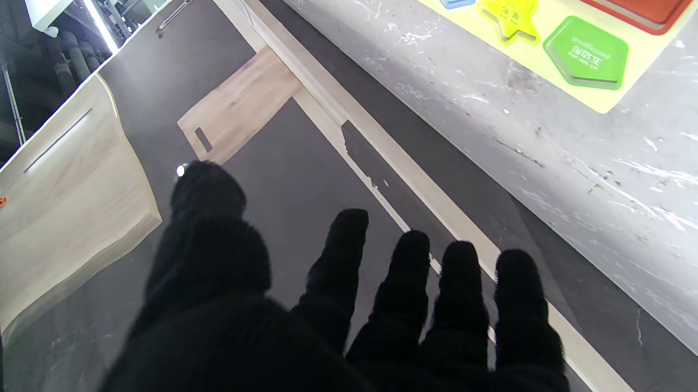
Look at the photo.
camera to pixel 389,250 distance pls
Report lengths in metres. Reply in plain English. Pixel 389,250 lies at roughly 0.530 metres from the camera.
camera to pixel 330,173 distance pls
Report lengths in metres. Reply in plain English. Pixel 330,173 lies at roughly 0.598 metres from the camera.
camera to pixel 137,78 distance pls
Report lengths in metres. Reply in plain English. Pixel 137,78 lies at roughly 0.800 metres from the camera.
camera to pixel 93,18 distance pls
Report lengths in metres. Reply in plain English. Pixel 93,18 lies at roughly 2.701 metres from the camera.
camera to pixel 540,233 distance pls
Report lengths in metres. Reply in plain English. Pixel 540,233 lies at roughly 0.443 metres from the camera.
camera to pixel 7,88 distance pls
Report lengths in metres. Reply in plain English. Pixel 7,88 lies at roughly 1.969 metres from the camera.
